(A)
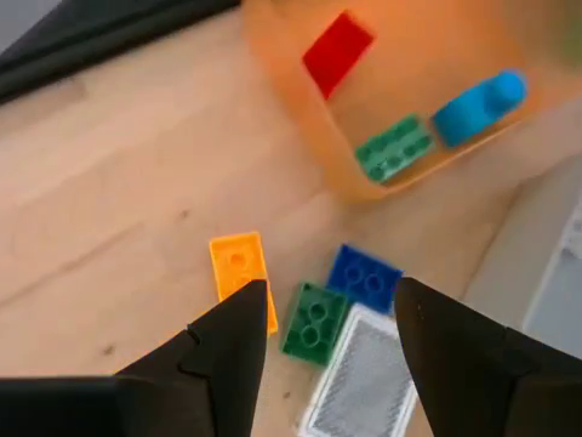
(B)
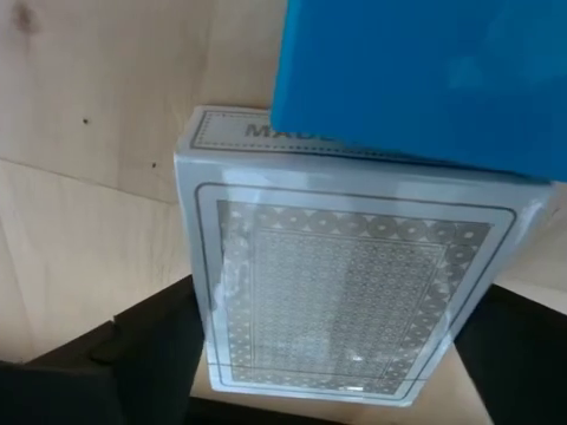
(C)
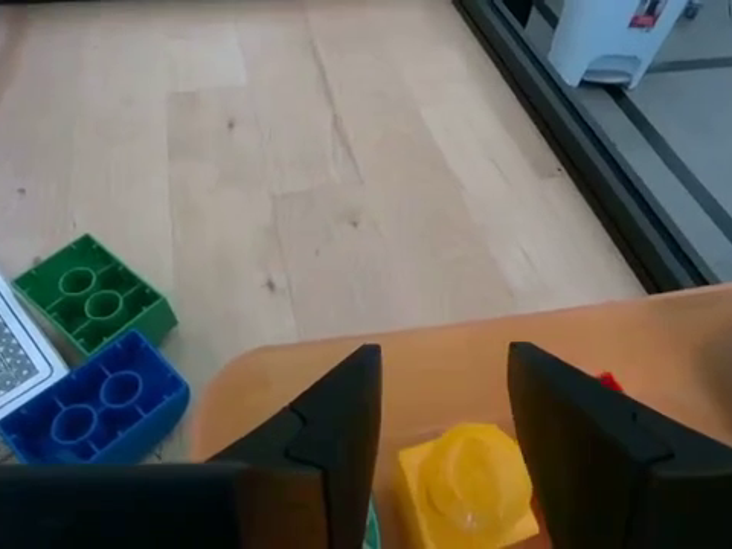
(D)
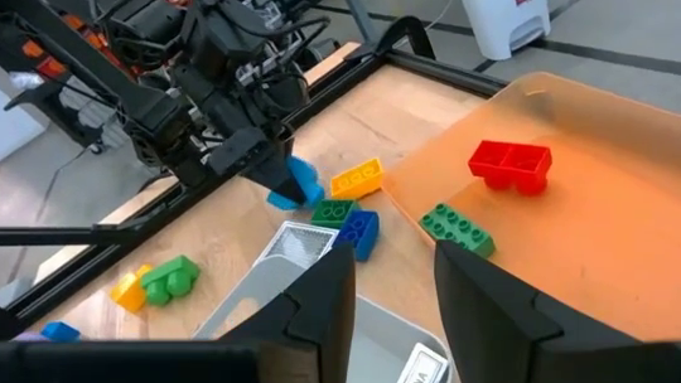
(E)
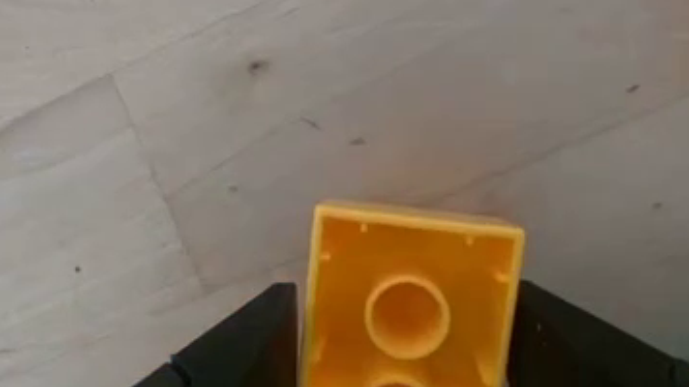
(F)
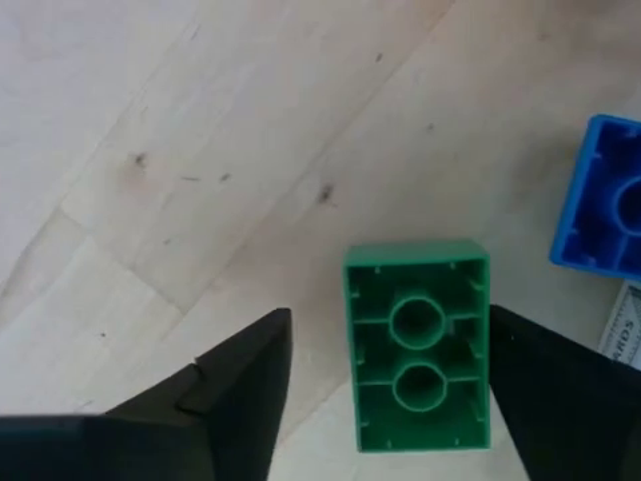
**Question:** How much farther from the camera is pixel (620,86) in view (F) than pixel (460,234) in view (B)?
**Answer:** 3.0cm

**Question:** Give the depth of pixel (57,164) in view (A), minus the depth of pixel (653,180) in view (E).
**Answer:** 14.6cm

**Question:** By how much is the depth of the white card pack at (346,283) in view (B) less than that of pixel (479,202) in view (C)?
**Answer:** 16.9cm

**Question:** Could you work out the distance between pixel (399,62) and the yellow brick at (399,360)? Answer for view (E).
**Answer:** 5.2cm

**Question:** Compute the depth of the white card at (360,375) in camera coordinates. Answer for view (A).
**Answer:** 25.1cm

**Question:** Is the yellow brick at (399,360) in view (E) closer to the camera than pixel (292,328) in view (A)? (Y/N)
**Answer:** Y

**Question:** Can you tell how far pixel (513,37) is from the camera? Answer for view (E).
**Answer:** 11.0cm

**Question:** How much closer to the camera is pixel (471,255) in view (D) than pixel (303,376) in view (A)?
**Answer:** 16.8cm

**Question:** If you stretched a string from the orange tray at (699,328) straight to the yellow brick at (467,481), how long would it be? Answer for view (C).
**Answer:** 10.2cm

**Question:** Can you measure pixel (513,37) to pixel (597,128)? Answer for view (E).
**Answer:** 2.2cm

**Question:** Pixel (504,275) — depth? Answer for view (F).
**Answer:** 11.3cm

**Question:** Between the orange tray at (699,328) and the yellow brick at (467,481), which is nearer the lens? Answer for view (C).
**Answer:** the yellow brick

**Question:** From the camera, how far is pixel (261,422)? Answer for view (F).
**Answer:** 8.1cm

